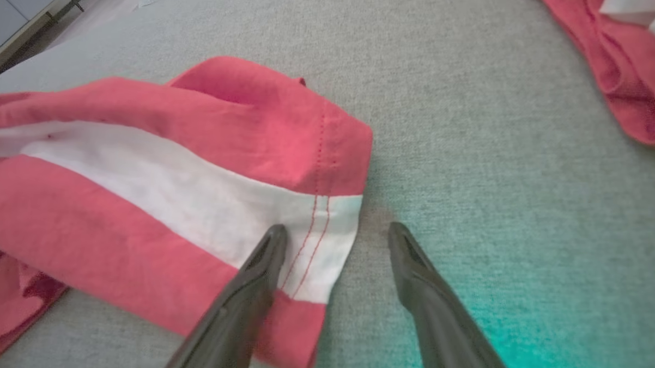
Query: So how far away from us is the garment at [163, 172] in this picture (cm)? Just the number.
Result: 11.2
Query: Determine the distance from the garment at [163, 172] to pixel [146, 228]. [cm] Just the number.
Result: 2.3
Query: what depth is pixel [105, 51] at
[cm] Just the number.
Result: 25.0
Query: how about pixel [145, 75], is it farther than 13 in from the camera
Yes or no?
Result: No.
